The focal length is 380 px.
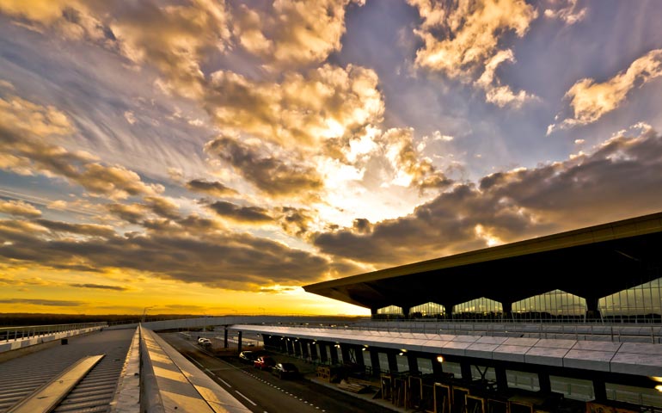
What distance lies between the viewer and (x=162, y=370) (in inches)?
332

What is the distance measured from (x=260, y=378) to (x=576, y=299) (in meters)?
41.1

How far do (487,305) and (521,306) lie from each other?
7.43m

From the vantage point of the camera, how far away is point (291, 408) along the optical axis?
30250mm

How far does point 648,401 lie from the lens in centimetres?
2186

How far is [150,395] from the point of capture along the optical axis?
178 inches

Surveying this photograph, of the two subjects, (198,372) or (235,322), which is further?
(235,322)

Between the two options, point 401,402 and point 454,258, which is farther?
point 454,258

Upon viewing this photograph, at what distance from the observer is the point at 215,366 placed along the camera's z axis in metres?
53.2

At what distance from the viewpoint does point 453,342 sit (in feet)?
86.6

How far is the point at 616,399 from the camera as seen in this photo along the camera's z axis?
23422 millimetres

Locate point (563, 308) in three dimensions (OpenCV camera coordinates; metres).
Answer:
(31.04, 13.60, 50.91)

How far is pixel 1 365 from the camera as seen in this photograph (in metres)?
18.7

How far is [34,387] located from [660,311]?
166 ft

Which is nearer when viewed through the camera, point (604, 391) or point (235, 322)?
point (604, 391)

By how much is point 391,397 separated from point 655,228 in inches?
1007

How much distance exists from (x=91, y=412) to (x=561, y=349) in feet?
69.0

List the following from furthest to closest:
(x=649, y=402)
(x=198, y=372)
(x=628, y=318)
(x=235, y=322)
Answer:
(x=235, y=322) > (x=628, y=318) > (x=649, y=402) > (x=198, y=372)

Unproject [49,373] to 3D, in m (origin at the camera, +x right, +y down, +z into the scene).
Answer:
(-11.34, 6.74, 15.37)

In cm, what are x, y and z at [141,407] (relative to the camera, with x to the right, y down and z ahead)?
(-244, 258, 491)

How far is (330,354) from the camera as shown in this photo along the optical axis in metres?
53.2

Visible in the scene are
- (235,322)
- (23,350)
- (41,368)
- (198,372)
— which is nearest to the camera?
(198,372)

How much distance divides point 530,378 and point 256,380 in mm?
28119
